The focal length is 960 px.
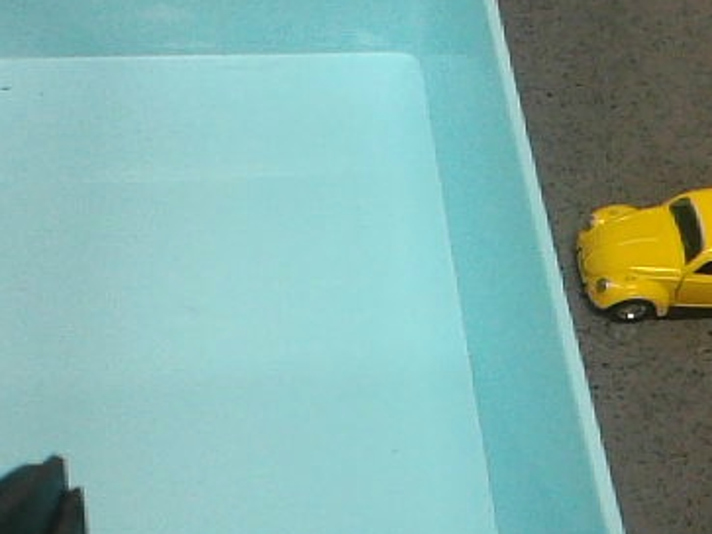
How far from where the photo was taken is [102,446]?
13.61 inches

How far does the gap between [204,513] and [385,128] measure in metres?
0.196

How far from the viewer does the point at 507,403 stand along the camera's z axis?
1.044 feet

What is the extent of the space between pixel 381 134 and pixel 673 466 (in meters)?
0.193

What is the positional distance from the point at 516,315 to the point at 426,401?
0.070m

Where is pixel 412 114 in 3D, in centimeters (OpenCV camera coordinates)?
(2.6, -7.0, 44.7)

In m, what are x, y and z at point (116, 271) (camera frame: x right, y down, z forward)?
(-0.095, 0.002, 0.391)

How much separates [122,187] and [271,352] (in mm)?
105

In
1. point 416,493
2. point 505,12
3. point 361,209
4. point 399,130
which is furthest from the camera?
point 505,12

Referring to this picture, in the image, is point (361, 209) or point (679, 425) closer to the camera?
point (679, 425)

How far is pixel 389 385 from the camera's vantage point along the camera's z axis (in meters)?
0.363

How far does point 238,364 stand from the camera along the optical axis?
367 mm

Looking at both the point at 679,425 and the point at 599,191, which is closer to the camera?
the point at 679,425

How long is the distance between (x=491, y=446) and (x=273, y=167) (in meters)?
0.162

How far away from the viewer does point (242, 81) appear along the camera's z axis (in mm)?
456

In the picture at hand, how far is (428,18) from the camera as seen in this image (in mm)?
439

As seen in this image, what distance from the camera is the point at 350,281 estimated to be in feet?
1.284

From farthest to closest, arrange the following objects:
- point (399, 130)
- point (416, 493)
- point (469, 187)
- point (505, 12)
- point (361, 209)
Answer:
point (505, 12) → point (399, 130) → point (361, 209) → point (469, 187) → point (416, 493)

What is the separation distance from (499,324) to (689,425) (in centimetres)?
9.3

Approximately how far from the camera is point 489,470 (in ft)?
1.121

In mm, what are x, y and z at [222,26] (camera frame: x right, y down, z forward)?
(-61, -110, 451)

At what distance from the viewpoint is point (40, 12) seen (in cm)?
43.8

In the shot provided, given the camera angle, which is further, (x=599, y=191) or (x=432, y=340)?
(x=599, y=191)
